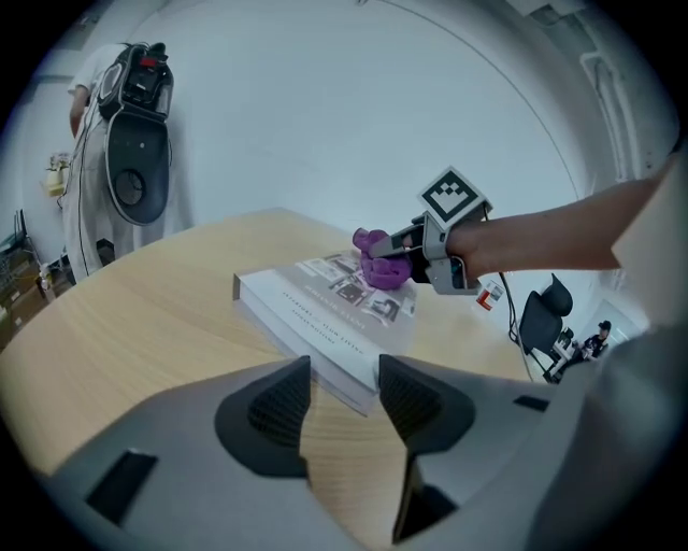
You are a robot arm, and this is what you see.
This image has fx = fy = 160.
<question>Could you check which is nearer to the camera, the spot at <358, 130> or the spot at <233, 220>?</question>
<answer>the spot at <233, 220></answer>
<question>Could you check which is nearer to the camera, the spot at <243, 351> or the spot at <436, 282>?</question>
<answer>the spot at <243, 351></answer>
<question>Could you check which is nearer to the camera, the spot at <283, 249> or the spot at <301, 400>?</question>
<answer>the spot at <301, 400></answer>
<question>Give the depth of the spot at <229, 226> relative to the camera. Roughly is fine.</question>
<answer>32 centimetres</answer>
